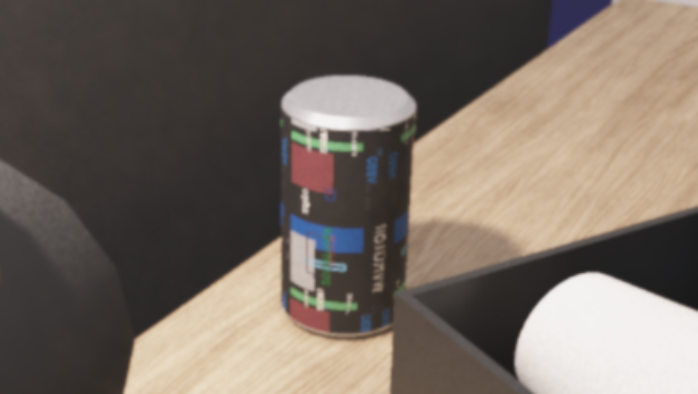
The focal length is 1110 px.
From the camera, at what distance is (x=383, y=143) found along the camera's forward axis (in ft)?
1.74

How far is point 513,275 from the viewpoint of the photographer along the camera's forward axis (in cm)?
50.0

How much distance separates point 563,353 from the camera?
1.504 ft

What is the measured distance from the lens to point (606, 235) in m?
0.53

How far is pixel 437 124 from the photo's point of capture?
1047mm

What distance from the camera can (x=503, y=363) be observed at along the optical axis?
1.706 feet

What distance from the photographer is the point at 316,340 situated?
57.3 cm

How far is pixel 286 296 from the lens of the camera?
0.58 metres
